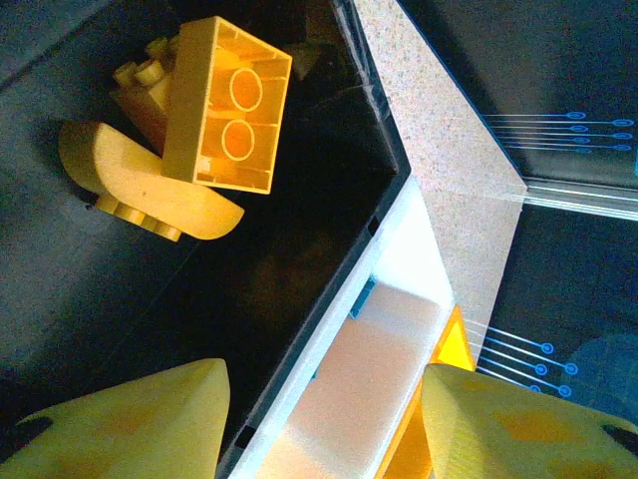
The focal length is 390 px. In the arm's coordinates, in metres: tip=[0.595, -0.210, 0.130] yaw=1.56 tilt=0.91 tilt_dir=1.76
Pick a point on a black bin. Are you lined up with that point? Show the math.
Black bin: at (120, 299)
Spot straight below the gripper: (118, 271)
Gap right in the picture ≈ -0.001 m
Gap up in the picture ≈ -0.013 m
Picture right, in the arm's axes = (cos(yaw), sin(yaw)) = (cos(1.56), sin(1.56)) = (0.011, 1.000)
Picture up, in the arm's axes = (-sin(yaw), cos(yaw)) = (-1.000, 0.011)
Move = gap right × picture right + gap up × picture up = -0.001 × (0.011, 1.000) + (-0.013) × (-1.000, 0.011) = (0.013, -0.001) m
Goal = tip + move = (0.595, -0.210) + (0.013, -0.001) = (0.608, -0.211) m
Length of the move = √(0.013² + (-0.001)²) = 0.013 m
Lined up (within 0.02 m)? 0.013 < 0.02, so yes
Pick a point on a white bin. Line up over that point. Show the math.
White bin: at (389, 369)
Spot straight below the gripper: (118, 271)
Gap right in the picture ≈ 0.123 m
Gap up in the picture ≈ -0.091 m
Picture right, in the arm's axes = (cos(yaw), sin(yaw)) = (cos(1.56), sin(1.56)) = (0.011, 1.000)
Picture up, in the arm's axes = (-sin(yaw), cos(yaw)) = (-1.000, 0.011)
Move = gap right × picture right + gap up × picture up = 0.123 × (0.011, 1.000) + (-0.091) × (-1.000, 0.011) = (0.092, 0.122) m
Goal = tip + move = (0.595, -0.210) + (0.092, 0.122) = (0.687, -0.088) m
Length of the move = √(0.092² + 0.122²) = 0.153 m
Lined up to begin with (within 0.02 m)? 0.153 ≥ 0.02, so no
